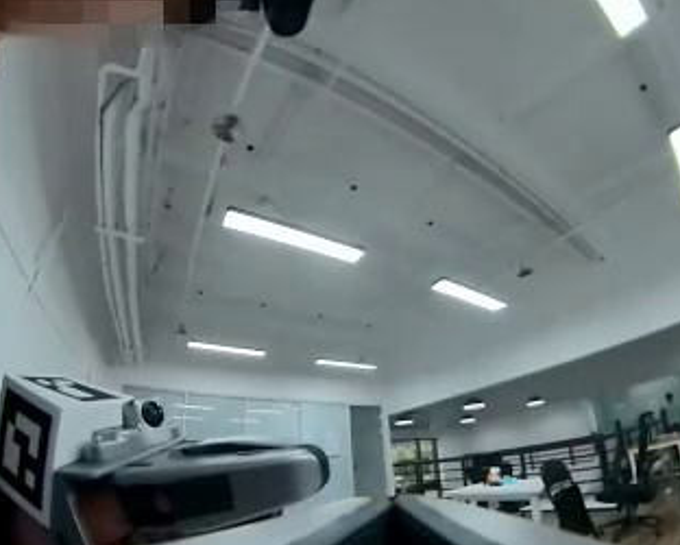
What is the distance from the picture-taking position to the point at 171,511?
0.130 metres

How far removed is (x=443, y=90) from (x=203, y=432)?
17.707ft

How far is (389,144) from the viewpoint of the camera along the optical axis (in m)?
2.864

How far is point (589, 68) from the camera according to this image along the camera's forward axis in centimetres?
188.7

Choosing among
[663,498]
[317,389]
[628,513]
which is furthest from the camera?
[317,389]

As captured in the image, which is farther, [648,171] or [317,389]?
[317,389]

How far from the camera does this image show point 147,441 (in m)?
0.169

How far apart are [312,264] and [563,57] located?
3527 mm

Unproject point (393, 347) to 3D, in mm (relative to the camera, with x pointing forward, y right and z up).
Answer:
(6587, 1086, -1545)

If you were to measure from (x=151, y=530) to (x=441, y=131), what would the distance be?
9.027 feet

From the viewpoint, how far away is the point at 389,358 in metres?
6.649

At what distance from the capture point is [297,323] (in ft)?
19.319

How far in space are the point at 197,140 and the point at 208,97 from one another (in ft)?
1.460

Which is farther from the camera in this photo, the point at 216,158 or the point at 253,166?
the point at 253,166

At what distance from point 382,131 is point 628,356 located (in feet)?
15.201

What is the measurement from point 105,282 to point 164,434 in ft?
11.204

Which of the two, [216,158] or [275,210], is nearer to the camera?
[216,158]

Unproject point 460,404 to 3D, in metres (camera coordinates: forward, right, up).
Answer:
(5.284, 2.143, -2.344)

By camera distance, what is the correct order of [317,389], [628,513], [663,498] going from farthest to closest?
[317,389], [663,498], [628,513]

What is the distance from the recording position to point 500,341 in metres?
4.714

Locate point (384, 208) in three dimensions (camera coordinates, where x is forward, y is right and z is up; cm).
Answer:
(354.6, 46.8, 70.0)

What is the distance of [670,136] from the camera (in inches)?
61.80

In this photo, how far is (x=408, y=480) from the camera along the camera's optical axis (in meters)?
4.877
